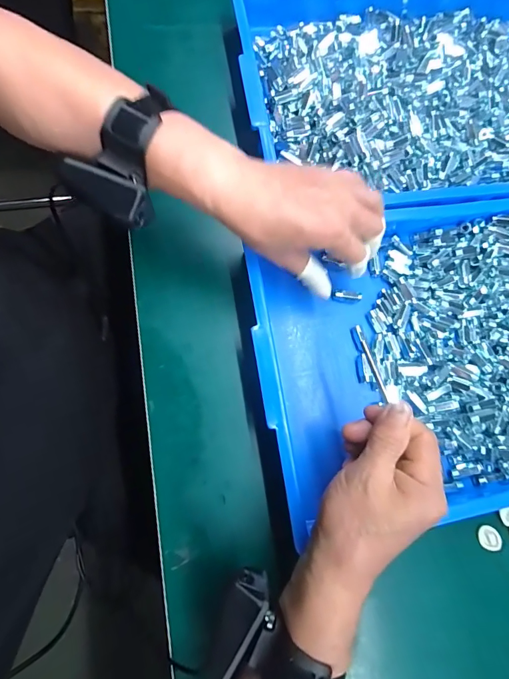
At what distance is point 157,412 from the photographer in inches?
14.52

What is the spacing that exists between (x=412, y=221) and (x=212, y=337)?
0.764 feet

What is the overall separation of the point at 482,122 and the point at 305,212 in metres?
0.29

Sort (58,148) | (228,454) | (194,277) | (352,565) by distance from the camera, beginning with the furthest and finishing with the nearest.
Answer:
(194,277) → (228,454) → (58,148) → (352,565)

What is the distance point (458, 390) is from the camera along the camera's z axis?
0.38 metres

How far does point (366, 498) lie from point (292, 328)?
0.18 m

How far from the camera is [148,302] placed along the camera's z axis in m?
0.39

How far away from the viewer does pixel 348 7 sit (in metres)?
0.46

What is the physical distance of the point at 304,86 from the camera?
0.41 m

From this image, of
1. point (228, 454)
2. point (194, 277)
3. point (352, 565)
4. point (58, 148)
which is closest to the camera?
point (352, 565)

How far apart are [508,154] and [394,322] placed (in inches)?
9.60

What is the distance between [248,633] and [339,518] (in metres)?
0.10

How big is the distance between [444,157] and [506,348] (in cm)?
21.0

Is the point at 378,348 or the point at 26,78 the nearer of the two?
the point at 26,78

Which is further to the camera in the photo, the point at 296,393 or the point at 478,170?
the point at 478,170

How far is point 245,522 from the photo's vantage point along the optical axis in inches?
13.58

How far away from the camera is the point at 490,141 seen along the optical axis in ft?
1.40

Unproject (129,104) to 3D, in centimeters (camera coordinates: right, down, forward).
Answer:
(-8.9, -16.7, 28.0)

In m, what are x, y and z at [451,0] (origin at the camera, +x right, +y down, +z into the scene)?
(0.240, -0.414, 0.463)

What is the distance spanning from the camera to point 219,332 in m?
0.39

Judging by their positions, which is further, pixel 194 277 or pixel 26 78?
pixel 194 277

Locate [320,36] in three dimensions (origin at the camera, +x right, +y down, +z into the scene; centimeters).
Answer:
(7.7, -35.4, 44.9)

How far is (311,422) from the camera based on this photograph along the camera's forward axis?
0.37m
